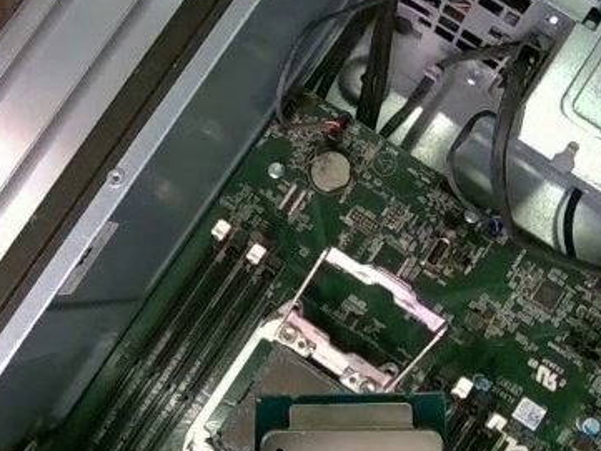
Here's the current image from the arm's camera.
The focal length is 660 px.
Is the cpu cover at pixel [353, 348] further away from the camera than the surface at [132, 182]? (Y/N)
Y
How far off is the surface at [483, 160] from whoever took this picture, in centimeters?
34.3
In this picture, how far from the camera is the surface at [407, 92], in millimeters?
352
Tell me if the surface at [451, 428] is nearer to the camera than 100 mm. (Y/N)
N
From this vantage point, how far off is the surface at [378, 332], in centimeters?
32.6
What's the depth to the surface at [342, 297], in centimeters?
32.8
